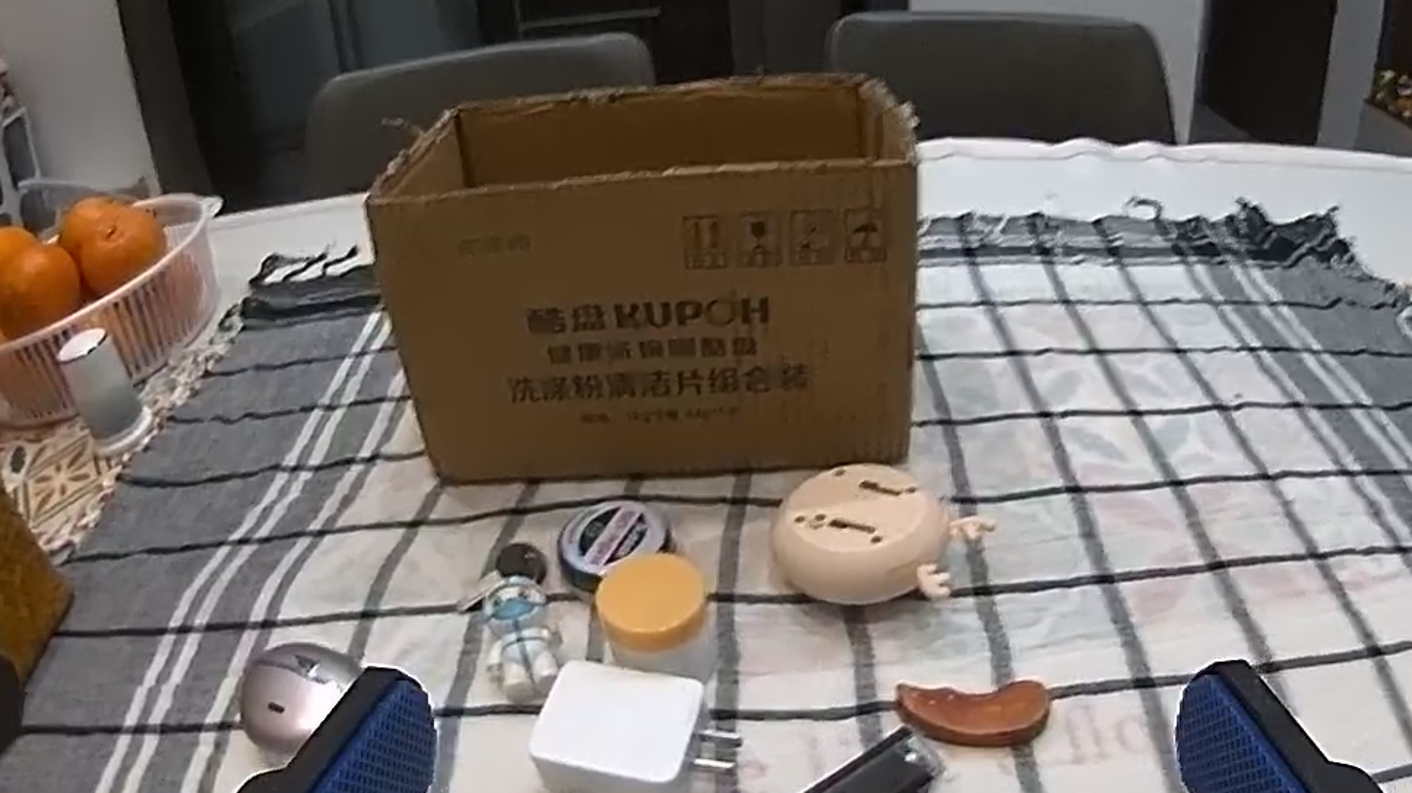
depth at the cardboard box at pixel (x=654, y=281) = 35.4 cm
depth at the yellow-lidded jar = 30.6 cm
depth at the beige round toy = 33.6 cm
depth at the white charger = 27.8 cm
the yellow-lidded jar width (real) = 3.9 cm
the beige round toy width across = 7.4 cm
